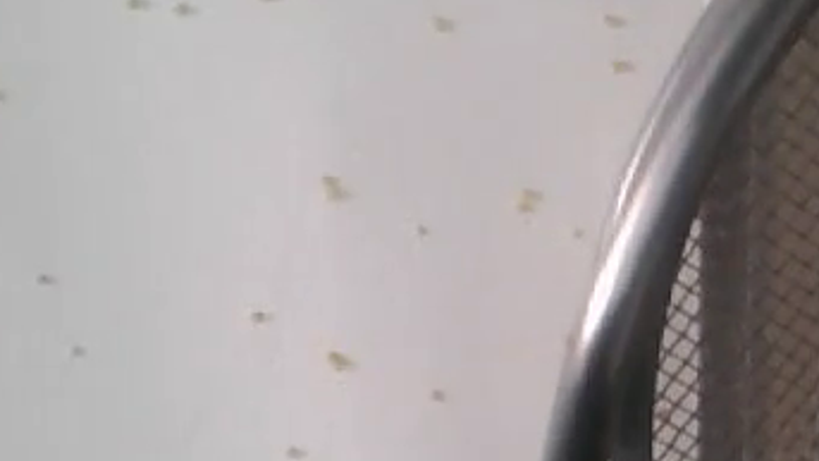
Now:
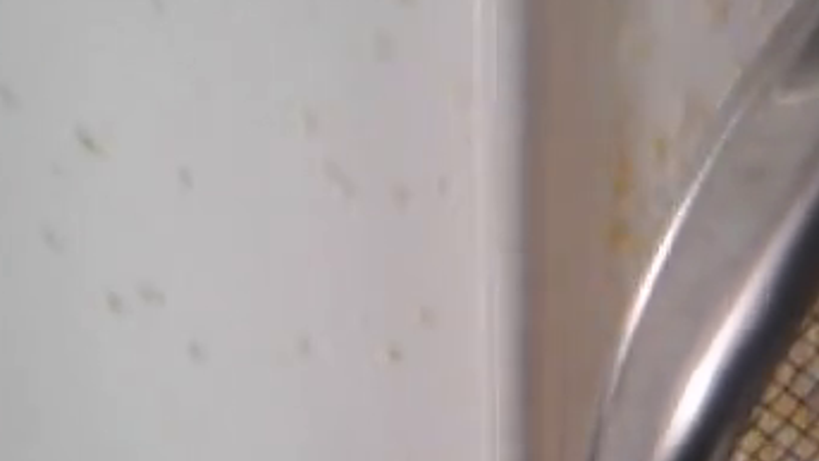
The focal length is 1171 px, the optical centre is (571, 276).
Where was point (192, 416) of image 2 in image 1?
out of view
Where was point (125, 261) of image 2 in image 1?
out of view
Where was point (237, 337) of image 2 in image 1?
out of view
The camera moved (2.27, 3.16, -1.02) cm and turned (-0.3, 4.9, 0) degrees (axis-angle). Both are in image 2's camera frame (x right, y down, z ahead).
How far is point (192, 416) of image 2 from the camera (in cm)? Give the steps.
Same point in image 1: out of view, so can't triangulate
Depth ≈ 19.3 cm
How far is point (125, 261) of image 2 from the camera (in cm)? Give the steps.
Same point in image 1: out of view, so can't triangulate
Depth ≈ 18.3 cm
